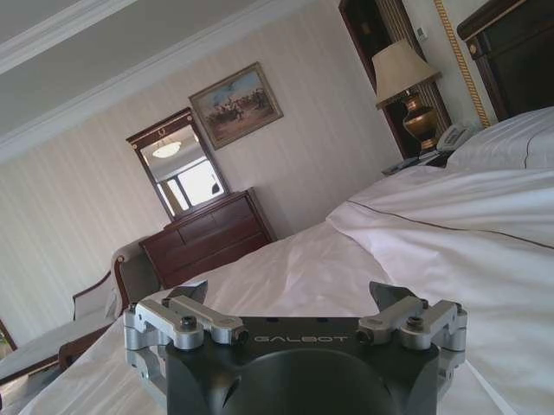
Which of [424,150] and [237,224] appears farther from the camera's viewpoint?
[237,224]

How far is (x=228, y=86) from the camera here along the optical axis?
11.192ft

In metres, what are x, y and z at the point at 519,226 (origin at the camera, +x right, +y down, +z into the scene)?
(0.360, 0.025, 0.491)

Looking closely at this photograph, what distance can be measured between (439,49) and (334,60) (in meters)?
1.488

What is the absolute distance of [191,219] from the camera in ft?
10.263

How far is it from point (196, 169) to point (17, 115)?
5.642 ft

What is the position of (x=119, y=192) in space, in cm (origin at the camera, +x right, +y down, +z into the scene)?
(-161.8, -18.6, 356.8)

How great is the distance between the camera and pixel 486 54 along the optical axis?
1.602m

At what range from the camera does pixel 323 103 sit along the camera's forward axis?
341.6 centimetres

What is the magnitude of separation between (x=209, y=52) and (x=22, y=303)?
11.173 ft

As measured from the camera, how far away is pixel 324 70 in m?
3.377

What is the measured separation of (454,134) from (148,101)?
9.386 ft

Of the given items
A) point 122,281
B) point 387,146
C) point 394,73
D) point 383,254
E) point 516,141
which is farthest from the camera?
point 387,146

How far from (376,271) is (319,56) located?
302.8 centimetres

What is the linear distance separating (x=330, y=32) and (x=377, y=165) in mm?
1405

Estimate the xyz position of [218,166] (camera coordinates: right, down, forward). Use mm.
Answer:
(-565, -451, 3518)

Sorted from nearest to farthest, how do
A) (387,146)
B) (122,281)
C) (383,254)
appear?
(383,254) < (122,281) < (387,146)

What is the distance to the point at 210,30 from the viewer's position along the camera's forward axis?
332.6 centimetres

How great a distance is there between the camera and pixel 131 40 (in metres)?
2.880

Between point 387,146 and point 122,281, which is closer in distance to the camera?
point 122,281

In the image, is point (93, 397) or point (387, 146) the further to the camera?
point (387, 146)

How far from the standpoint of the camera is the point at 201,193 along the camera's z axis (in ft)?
11.618

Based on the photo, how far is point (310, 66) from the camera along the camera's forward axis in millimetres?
3376
